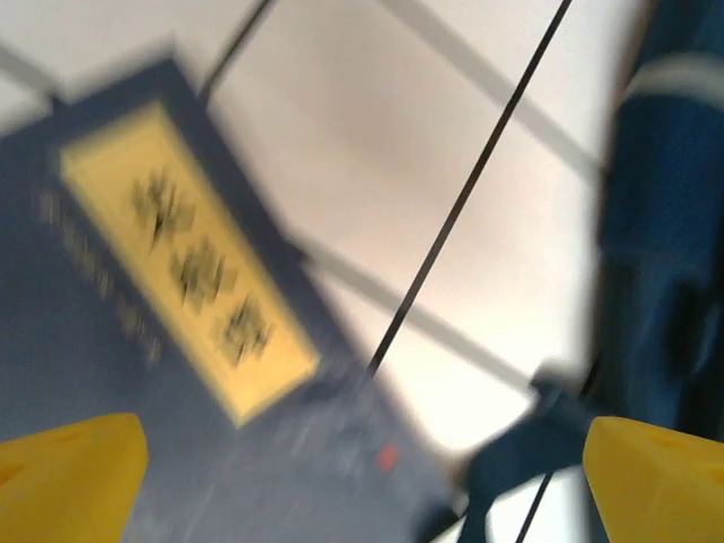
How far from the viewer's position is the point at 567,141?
199 millimetres

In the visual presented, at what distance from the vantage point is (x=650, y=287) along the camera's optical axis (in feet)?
0.620

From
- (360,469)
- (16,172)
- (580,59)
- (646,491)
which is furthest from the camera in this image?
(580,59)

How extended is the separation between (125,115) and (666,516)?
16.3 centimetres

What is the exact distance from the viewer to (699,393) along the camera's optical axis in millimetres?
190

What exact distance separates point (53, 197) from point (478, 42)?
163 millimetres

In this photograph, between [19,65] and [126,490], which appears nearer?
[126,490]

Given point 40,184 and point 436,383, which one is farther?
point 436,383

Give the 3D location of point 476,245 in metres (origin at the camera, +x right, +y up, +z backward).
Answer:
(0.046, 0.011, -0.182)

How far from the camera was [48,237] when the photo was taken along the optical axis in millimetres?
130

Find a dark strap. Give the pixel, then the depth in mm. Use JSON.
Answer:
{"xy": [527, 447], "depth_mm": 188}

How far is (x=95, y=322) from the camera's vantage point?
13.4cm

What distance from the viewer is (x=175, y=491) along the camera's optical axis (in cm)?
14.3

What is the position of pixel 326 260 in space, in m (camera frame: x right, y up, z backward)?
(-0.013, 0.004, -0.160)

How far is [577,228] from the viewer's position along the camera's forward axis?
201mm

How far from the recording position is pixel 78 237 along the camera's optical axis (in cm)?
13.3

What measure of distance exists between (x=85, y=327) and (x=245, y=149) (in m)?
0.075

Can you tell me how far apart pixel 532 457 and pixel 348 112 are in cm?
15.8
